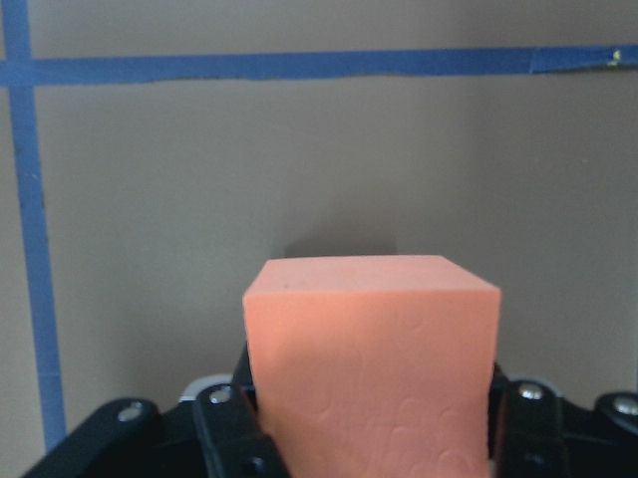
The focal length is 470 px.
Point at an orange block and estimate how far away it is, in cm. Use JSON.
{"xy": [371, 348], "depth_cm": 11.3}
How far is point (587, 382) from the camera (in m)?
0.185
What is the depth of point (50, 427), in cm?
19.0
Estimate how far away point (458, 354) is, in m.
0.113
